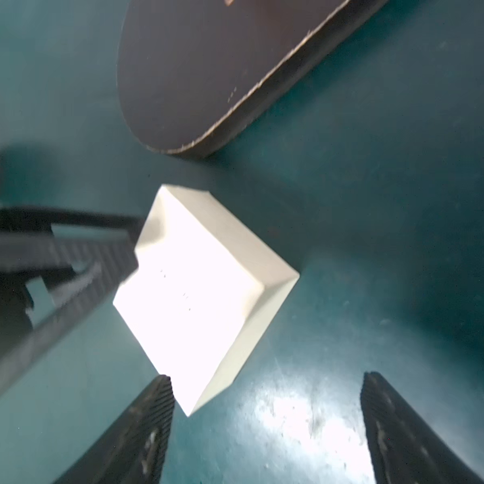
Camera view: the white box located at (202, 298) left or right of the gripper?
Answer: The answer is left.
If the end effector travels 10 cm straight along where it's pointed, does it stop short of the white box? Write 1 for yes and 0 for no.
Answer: 0
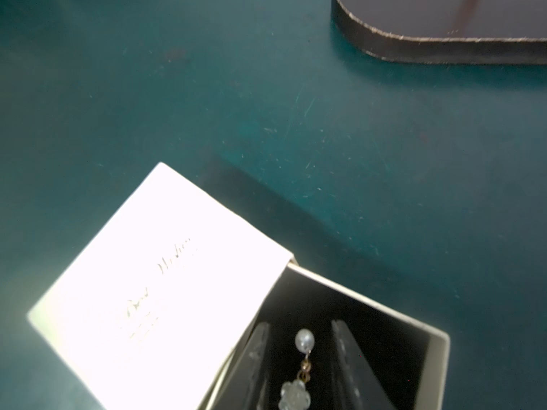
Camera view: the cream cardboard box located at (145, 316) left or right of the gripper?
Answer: The answer is left.
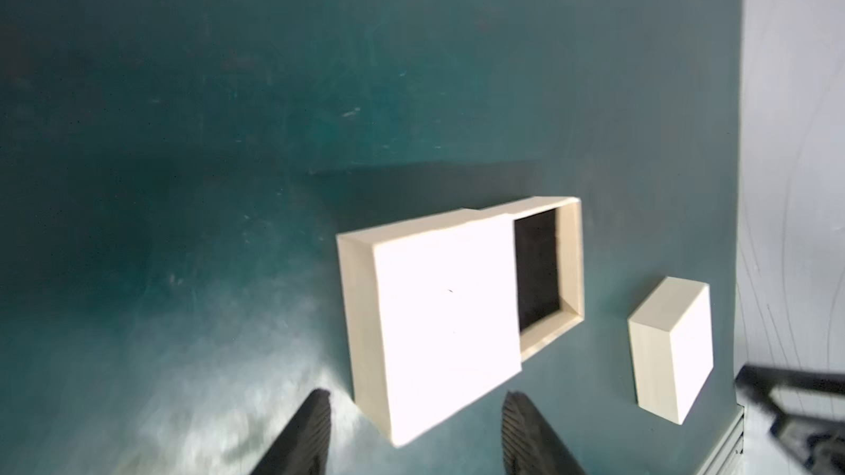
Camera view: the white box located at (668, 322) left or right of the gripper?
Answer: The answer is right.
